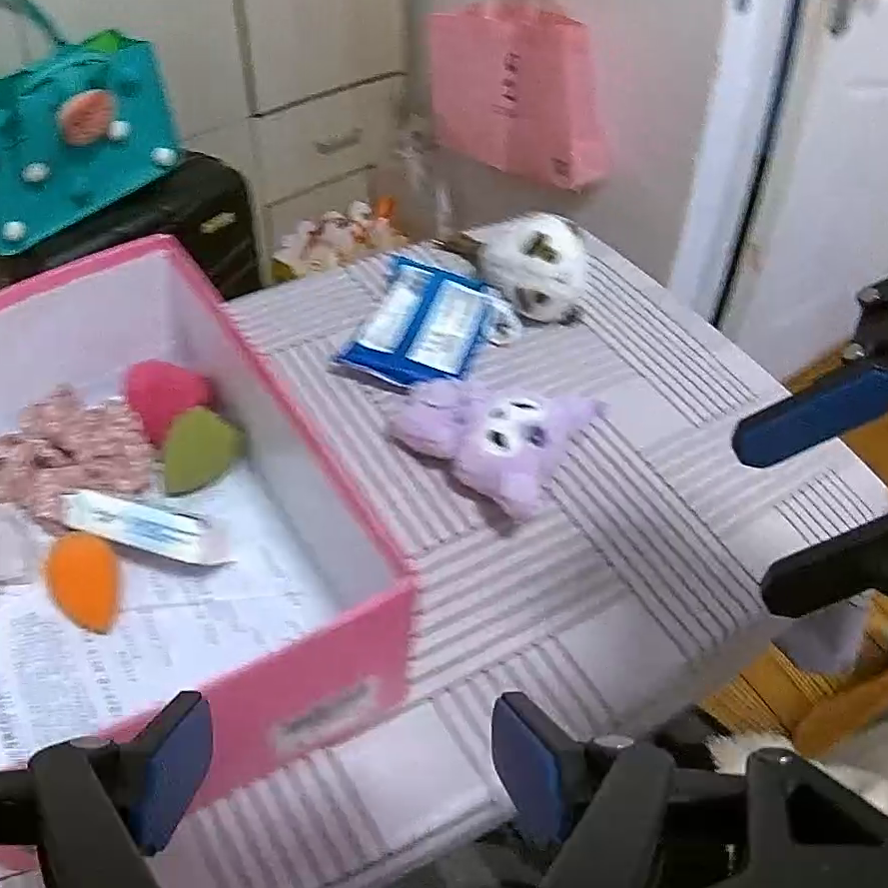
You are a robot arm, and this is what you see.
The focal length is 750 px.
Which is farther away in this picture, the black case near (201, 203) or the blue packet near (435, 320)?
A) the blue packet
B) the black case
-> B
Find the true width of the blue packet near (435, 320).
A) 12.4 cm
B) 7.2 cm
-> B
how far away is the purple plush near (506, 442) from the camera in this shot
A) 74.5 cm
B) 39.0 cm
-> B
